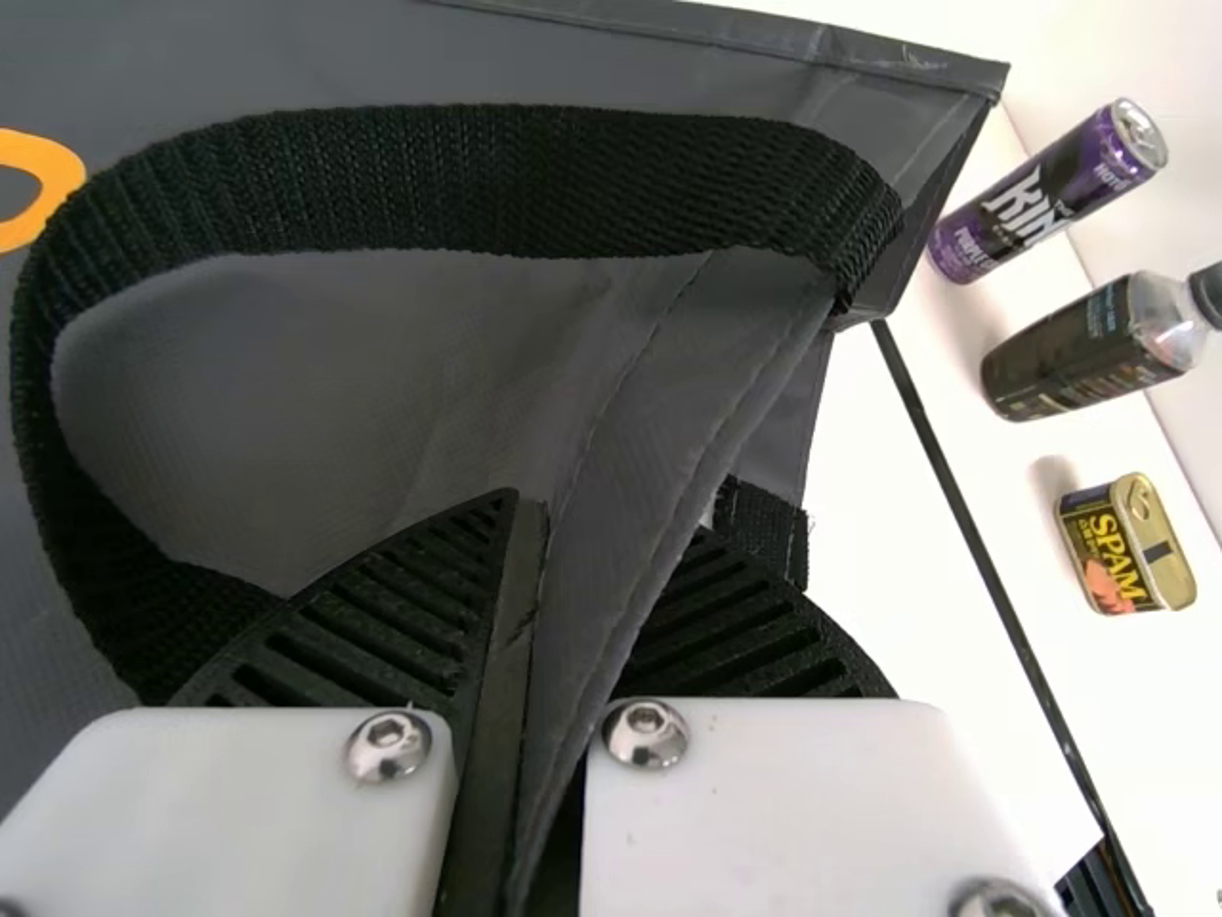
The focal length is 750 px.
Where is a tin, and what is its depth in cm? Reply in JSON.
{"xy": [1131, 564], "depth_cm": 52.4}
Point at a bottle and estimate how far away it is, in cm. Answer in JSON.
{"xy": [1135, 333], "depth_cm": 47.6}
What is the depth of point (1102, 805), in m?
0.501
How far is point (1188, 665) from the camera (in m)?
0.591
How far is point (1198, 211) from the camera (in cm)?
61.3
